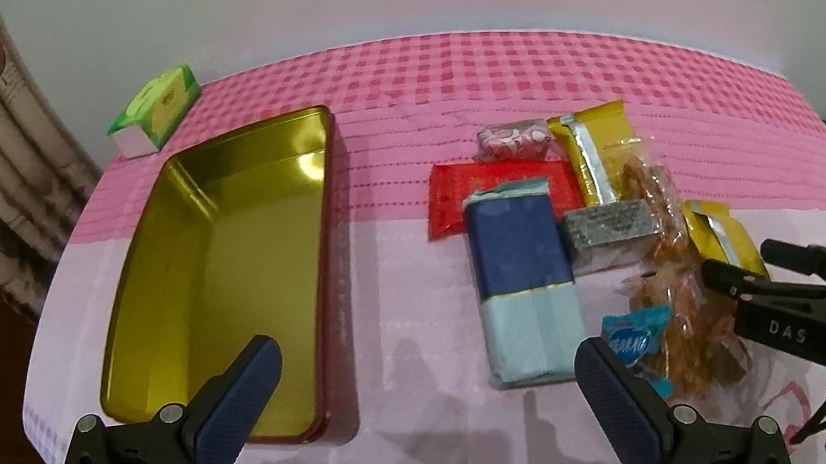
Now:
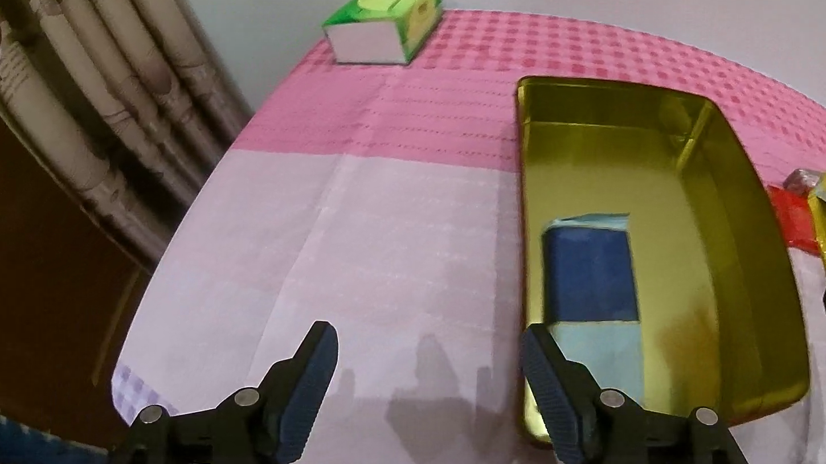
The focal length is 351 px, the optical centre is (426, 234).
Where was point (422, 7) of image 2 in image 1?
[168, 98]
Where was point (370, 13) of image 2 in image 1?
[127, 119]
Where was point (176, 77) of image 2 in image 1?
[56, 177]
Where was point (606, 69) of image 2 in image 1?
[293, 103]
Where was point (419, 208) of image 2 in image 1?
hidden
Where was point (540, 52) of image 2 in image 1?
[247, 108]
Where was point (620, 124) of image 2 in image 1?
[263, 163]
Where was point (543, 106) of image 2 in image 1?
[198, 172]
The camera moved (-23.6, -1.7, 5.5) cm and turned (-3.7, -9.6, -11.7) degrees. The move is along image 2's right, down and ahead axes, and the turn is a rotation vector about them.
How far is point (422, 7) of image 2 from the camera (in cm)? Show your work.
Match in image 1: (168, 98)
Lens distortion: too large to triangulate
Depth ~ 33.1 cm
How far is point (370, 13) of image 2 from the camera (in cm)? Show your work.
Match in image 1: (127, 119)
Lens distortion: too large to triangulate
Depth ~ 30.4 cm
